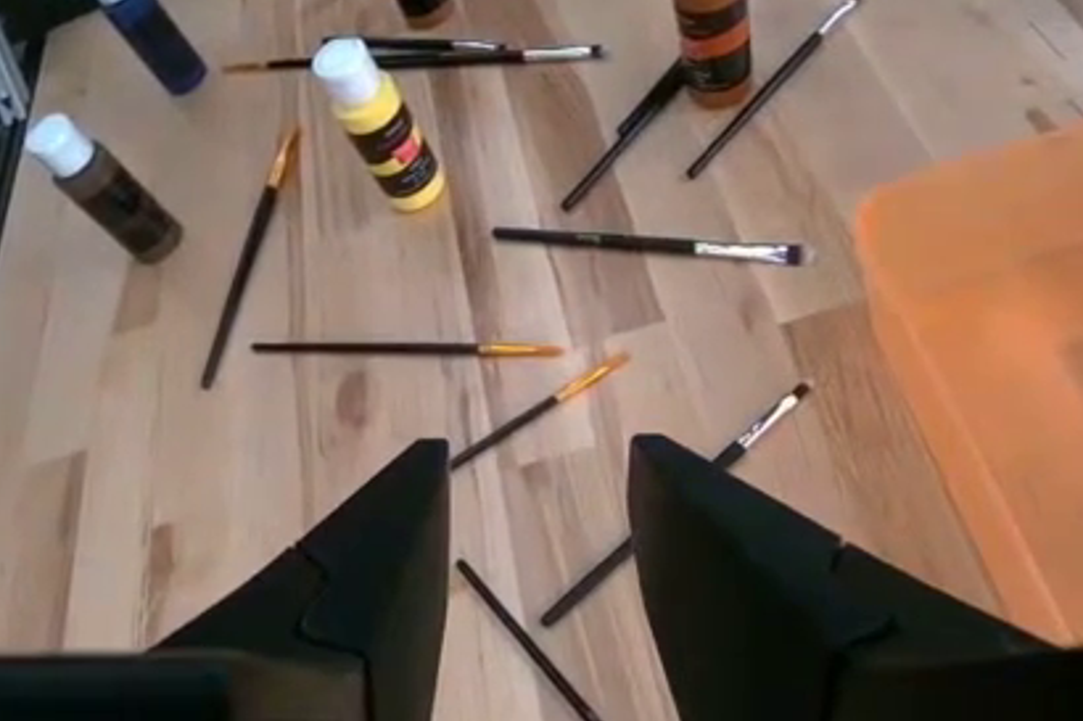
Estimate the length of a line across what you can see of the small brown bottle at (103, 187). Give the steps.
Actual size ~ 10.3 cm
Edge pixels: (38, 122), (169, 253)
Size in the image = sqrt((169 - 38)**2 + (253 - 122)**2) = 185 px
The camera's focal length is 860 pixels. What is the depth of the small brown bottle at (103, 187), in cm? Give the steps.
Depth = focal length * actual size / size in the image = 860 * 10.3 / 185 = 47.9 cm
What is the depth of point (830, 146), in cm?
40.4
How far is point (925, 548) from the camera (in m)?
0.30
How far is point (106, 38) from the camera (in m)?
0.68
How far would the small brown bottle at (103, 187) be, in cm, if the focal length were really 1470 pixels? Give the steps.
Depth = focal length * actual size / size in the image = 1470 * 10.3 / 185 = 81.8 cm
